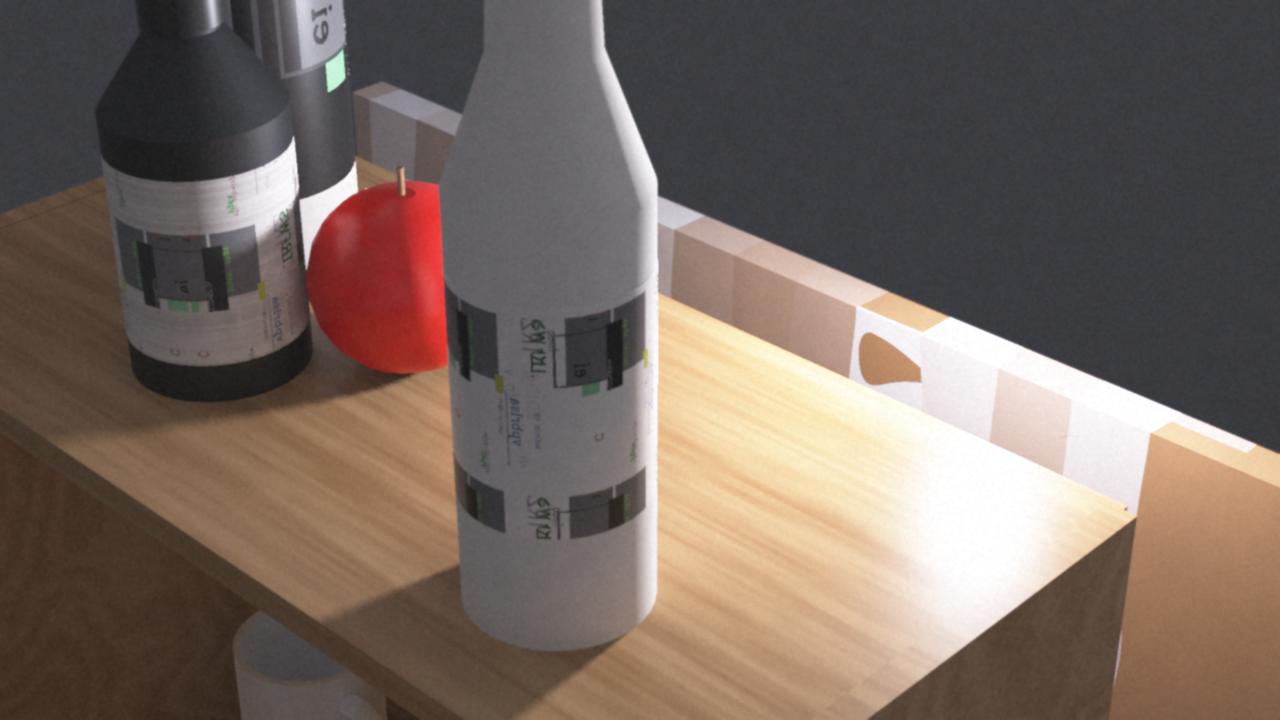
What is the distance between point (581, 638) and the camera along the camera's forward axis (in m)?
0.62

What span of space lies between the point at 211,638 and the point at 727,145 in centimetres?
276.7

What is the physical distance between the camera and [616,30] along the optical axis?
4.21m

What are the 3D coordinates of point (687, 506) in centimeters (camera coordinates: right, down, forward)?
(1.5, 4.8, 69.0)

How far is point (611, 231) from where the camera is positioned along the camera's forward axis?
0.56 metres

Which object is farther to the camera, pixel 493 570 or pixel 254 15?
pixel 254 15

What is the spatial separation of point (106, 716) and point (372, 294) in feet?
1.23

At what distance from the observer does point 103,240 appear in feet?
2.81

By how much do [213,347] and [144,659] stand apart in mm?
322

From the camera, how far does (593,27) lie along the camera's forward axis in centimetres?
54.9

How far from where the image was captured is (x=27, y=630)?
949 millimetres

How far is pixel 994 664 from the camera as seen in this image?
64.5 centimetres

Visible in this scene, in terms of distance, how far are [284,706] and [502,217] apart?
1.543 ft

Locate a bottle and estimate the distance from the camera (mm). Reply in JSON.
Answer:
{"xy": [204, 209], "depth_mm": 709}

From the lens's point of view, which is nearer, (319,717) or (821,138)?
(319,717)

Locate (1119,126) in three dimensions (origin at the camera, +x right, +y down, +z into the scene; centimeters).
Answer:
(86.0, -41.9, 379.6)

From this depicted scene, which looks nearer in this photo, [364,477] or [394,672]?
[394,672]

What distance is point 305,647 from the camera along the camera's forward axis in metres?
1.03
